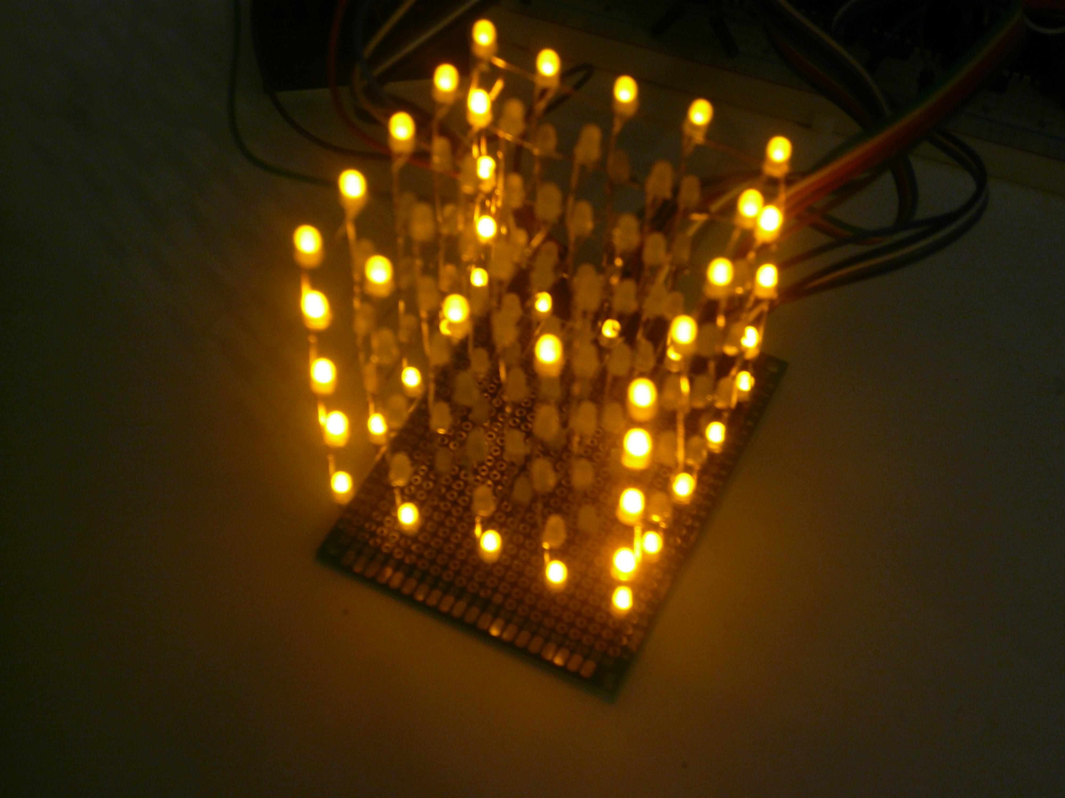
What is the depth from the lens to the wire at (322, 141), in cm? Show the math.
Edge pixels: (265, 91), (381, 159)
Actual size across the view ≈ 2.9 cm
Size in the image = sqrt((381 - 265)^2 + (159 - 91)^2) = 134 px
Focal length ≈ 1690 px
Distance from the camera = focal length * actual size / size in the image = 1690 * 2.9 / 134 = 36.6 cm
